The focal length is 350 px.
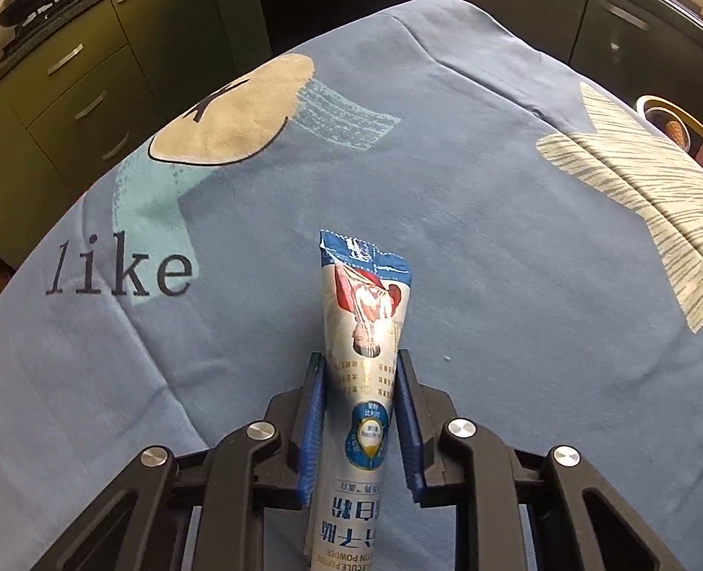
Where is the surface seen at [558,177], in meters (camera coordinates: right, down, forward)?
(0.121, -0.063, 0.172)

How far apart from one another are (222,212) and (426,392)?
0.425 ft

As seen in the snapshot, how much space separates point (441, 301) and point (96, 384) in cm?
16.5

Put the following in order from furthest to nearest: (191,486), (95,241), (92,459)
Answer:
(95,241)
(92,459)
(191,486)

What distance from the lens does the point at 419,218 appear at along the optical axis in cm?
16.4

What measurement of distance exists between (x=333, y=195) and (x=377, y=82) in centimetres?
10.0

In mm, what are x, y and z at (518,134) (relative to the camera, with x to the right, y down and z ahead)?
(106, -95, 188)

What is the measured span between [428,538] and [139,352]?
0.474 ft

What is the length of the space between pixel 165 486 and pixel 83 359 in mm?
119

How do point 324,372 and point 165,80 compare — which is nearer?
point 324,372

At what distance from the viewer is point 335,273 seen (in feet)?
0.387

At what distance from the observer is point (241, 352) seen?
139mm

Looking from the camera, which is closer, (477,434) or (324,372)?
(477,434)

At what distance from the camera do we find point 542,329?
5.34 inches

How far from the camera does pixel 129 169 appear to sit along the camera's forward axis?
0.560ft

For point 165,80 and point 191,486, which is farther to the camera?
point 165,80

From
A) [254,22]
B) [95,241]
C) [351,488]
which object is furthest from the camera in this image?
[254,22]

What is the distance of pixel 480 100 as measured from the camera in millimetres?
203

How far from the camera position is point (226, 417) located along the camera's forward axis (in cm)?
12.7

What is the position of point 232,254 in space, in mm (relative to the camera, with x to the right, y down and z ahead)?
(-56, -14, 158)

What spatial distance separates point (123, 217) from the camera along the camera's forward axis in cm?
15.5

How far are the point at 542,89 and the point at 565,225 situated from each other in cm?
14.0

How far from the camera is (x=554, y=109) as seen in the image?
0.202 m
